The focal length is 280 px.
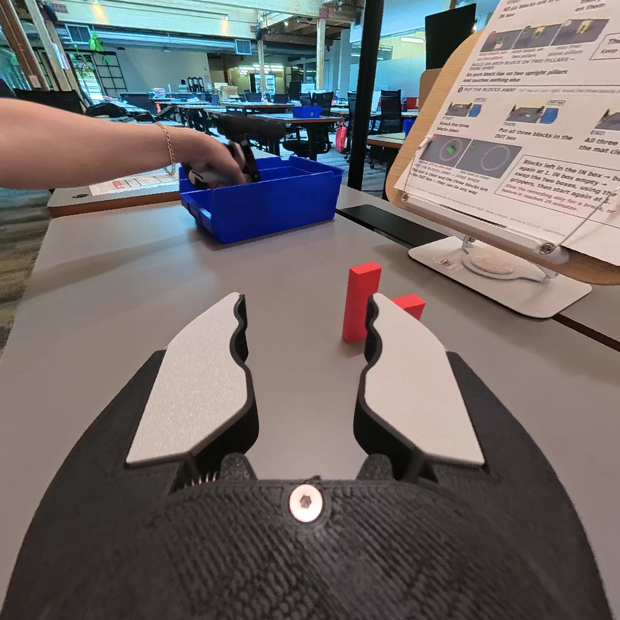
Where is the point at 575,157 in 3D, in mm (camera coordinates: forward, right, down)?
(278, 263, -151)

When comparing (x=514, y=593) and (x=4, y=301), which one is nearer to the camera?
(x=514, y=593)

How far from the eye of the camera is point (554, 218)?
27.9 centimetres

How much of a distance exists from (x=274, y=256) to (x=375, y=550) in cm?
46.1

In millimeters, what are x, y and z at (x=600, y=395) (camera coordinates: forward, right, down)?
(262, 272, 80)

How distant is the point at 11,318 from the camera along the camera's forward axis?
149.1 centimetres

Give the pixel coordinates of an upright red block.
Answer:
(361, 304)

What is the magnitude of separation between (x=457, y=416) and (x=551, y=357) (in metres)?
0.32

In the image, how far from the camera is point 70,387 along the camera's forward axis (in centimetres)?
25.8

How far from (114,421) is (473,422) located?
3.50 inches

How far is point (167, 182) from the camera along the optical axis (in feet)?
2.60

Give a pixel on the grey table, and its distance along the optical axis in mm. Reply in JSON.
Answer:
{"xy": [154, 284], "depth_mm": 402}

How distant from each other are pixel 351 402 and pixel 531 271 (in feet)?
1.25

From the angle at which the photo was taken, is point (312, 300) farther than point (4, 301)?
No

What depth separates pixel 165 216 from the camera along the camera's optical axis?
630 millimetres

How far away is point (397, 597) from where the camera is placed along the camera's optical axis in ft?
0.13

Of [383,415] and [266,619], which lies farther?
[383,415]

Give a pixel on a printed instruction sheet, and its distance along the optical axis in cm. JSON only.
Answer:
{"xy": [531, 125], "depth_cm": 31.1}

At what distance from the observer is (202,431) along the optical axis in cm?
6.6

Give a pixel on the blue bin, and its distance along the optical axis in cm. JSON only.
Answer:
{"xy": [262, 210], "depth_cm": 51.4}

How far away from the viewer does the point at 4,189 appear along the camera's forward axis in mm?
3474
